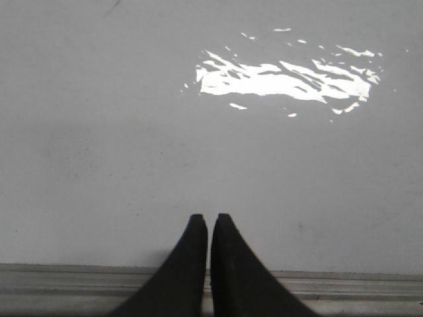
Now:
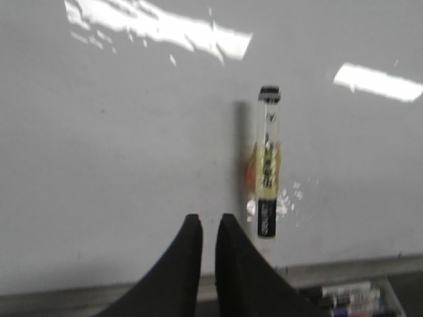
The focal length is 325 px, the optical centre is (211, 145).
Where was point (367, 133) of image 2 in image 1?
out of view
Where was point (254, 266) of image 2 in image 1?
on the gripper
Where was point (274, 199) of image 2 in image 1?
out of view
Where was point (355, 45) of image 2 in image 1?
out of view
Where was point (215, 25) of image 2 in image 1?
out of view
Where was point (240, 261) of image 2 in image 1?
on the gripper
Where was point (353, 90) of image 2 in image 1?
out of view
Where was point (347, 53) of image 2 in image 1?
out of view
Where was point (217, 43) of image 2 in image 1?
out of view
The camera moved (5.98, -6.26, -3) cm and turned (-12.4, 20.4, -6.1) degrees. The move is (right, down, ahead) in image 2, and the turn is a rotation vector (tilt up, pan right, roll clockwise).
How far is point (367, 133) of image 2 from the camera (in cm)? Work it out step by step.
In image 1: out of view, so can't triangulate
Depth by eye ≈ 32.0 cm
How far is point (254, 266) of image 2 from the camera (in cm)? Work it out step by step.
In image 1: it moves with the camera, so can't triangulate
Depth by eye ≈ 8.0 cm
